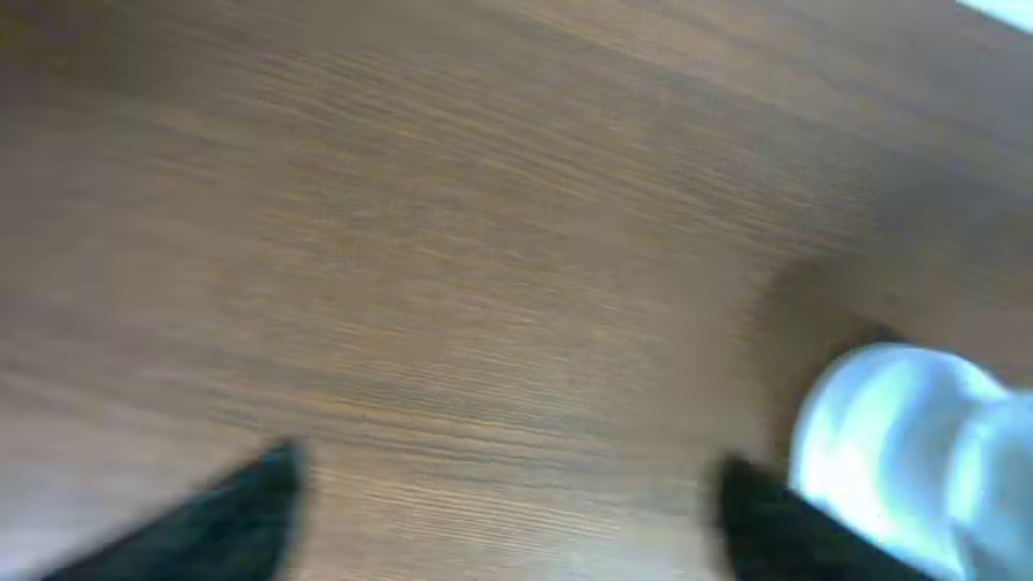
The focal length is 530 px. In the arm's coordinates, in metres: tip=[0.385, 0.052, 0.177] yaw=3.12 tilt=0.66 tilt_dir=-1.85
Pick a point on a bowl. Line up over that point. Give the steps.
Bowl: pixel (912, 444)
Spot straight below the gripper: (445, 417)
Gap right in the picture ≈ 0.244 m
Gap up in the picture ≈ -0.013 m
Picture right, in the arm's axes = (cos(yaw), sin(yaw)) = (cos(3.12), sin(3.12)) = (-1.000, 0.022)
Picture up, in the arm's axes = (-sin(yaw), cos(yaw)) = (-0.022, -1.000)
Move = gap right * picture right + gap up * picture up = 0.244 * (-1.000, 0.022) + (-0.013) * (-0.022, -1.000) = (-0.244, 0.018) m
Goal = tip + move = (0.385, 0.052) + (-0.244, 0.018) = (0.141, 0.070) m
Distance to move = sqrt((-0.244)^2 + 0.018^2) = 0.245 m
Already lined up (within 0.02 m)? 0.245 >= 0.02, so no
